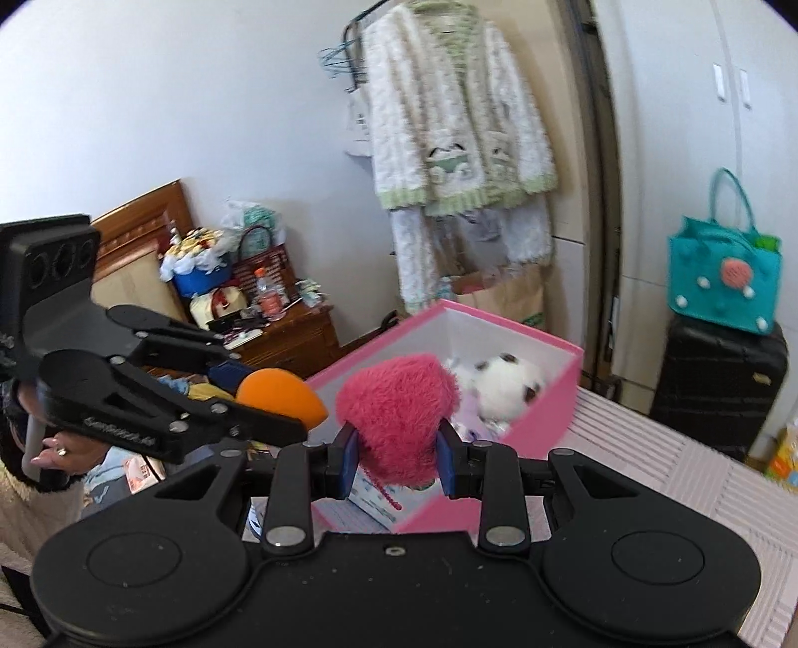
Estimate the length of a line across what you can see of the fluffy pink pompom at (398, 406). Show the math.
Actual span ≈ 5.3 cm
Edge pixels: (382, 361), (427, 483)
Span in pixels = √((427 − 382)² + (483 − 361)²) = 130 px
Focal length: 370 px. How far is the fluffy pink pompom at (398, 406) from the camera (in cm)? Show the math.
Depth = focal length × actual span ÷ span in pixels = 370 × 5.3 ÷ 130 = 15.1 cm
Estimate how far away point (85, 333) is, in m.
0.156
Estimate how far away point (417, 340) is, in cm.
48.1
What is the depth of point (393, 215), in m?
1.007
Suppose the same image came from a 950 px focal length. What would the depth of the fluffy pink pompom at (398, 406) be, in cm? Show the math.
Depth = focal length × actual span ÷ span in pixels = 950 × 5.3 ÷ 130 = 38.7 cm
